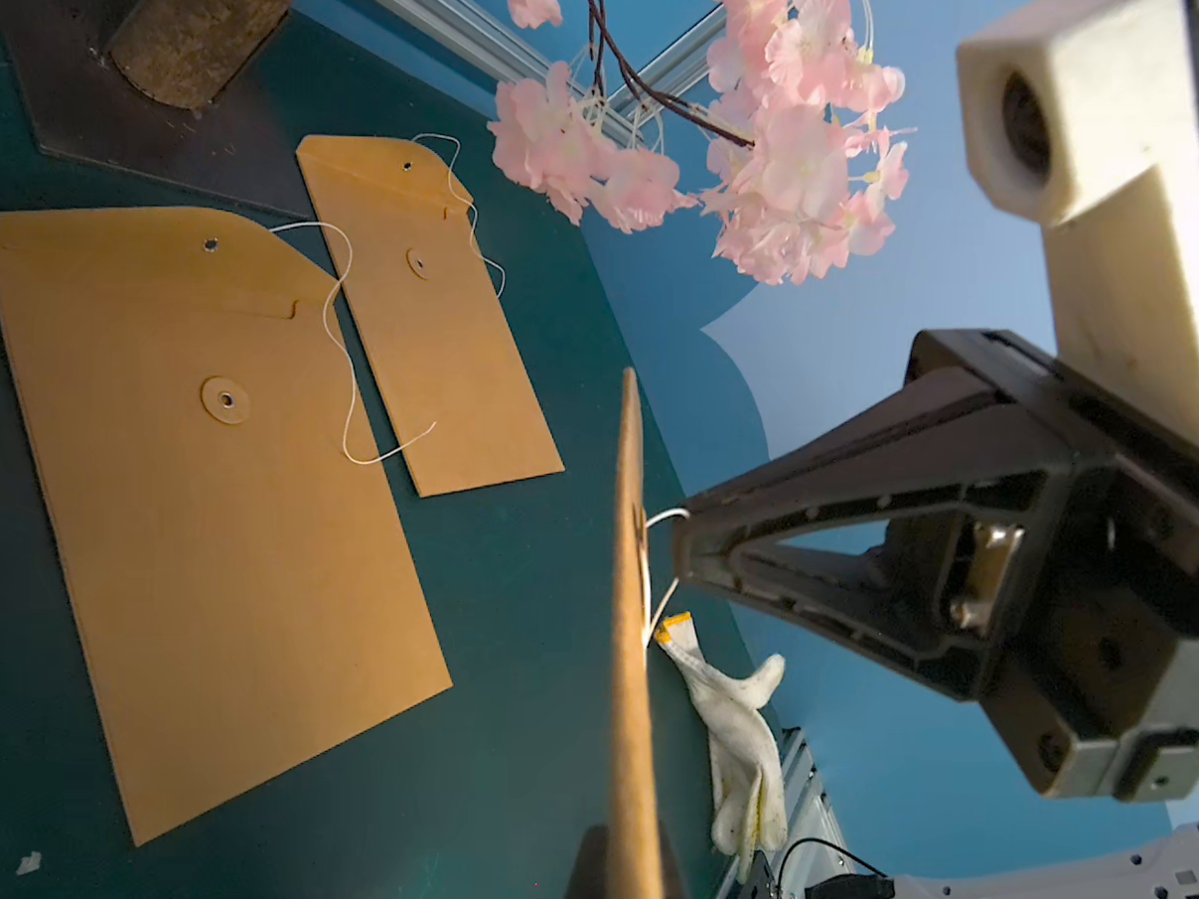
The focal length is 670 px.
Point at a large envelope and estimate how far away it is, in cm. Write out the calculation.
Position in the image: (233, 554)
Edge pixels: (55, 532), (345, 457)
Size in pixels = √((345 − 55)² + (532 − 457)²) = 300 px
Real size ≈ 13.3 cm
Distance = focal length × real size / size in pixels = 670 × 13.3 / 300 = 29.7 cm
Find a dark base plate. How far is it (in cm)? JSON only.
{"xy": [221, 152], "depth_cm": 38.1}
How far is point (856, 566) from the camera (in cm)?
16.2
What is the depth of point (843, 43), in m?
0.310
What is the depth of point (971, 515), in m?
0.140
